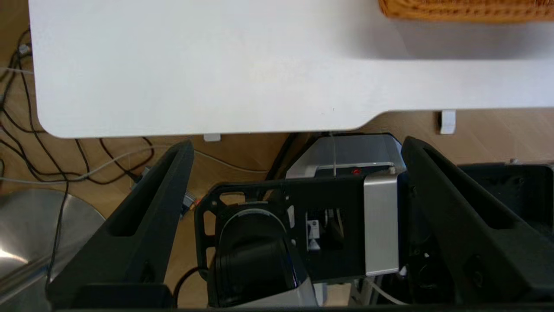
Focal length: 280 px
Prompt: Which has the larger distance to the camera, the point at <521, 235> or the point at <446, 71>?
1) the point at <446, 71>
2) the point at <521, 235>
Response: 1

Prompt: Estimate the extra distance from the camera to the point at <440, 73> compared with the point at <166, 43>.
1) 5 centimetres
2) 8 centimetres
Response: 1

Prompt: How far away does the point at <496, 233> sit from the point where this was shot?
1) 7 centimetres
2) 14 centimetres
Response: 1

